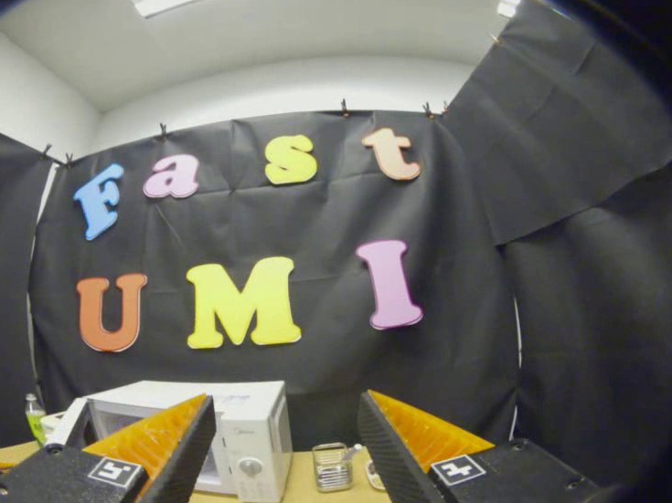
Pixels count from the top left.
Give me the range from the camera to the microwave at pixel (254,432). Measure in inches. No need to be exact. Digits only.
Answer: 15
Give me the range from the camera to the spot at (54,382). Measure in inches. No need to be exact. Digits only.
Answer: 22
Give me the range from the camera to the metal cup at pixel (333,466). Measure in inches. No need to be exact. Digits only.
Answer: 18
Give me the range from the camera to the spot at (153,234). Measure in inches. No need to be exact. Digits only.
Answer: 35
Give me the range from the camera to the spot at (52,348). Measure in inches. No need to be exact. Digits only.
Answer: 24
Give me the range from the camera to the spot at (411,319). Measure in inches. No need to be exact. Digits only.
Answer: 34
